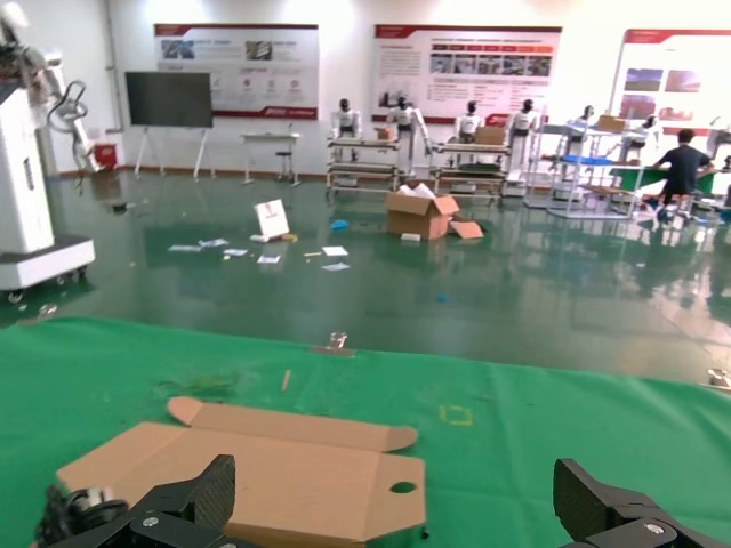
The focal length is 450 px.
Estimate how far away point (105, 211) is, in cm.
481.8
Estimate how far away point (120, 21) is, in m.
6.13
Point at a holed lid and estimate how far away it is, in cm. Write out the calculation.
Location: (264, 473)
Edges: (89, 453), (425, 499)
Apparent span = sqrt((425 - 89)^2 + (499 - 453)^2) = 339 px
Actual span ≈ 32.3 cm
Distance = focal length * actual span / apparent span = 450 * 32.3 / 339 = 42.9 cm
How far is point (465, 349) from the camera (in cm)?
245.4
